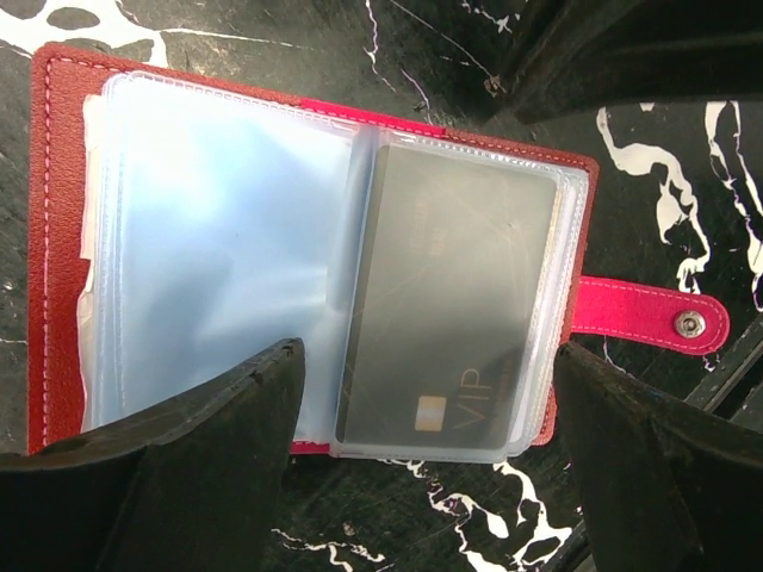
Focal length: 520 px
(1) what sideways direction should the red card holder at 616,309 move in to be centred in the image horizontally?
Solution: Left
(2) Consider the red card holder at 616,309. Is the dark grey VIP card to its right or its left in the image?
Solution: Left
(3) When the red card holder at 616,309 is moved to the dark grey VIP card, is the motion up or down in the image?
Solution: Up
